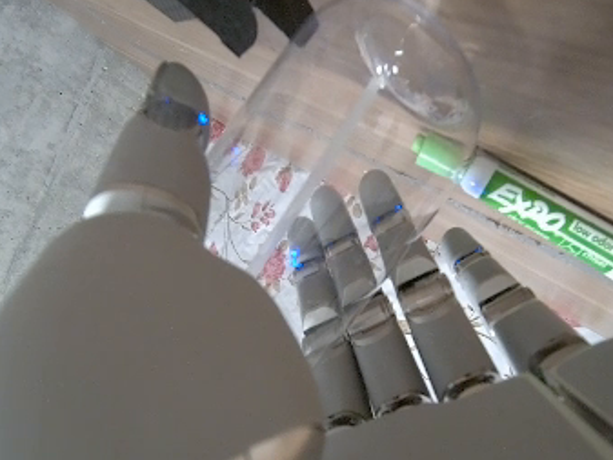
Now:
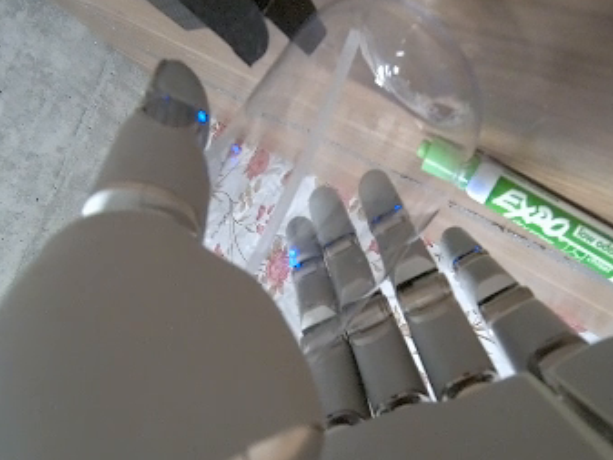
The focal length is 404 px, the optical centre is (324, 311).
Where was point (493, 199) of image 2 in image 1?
[488, 193]
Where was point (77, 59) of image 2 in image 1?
[67, 53]
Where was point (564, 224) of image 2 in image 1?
[560, 219]
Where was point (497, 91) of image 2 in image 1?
[492, 84]
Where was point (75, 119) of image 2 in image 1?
[66, 114]
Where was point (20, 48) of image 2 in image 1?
[9, 42]
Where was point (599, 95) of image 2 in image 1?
[596, 86]
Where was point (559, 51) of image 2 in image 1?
[556, 41]
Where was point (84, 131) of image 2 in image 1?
[75, 127]
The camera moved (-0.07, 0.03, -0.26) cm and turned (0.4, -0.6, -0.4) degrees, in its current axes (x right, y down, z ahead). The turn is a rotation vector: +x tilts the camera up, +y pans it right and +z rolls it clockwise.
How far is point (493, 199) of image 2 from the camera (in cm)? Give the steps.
In image 1: (488, 193)
Lens distortion: small, but non-square pixels can throw off triangulation
Estimated depth ≈ 18.8 cm
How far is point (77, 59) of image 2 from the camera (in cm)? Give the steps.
In image 1: (67, 53)
Lens distortion: small, but non-square pixels can throw off triangulation
Estimated depth ≈ 66.1 cm
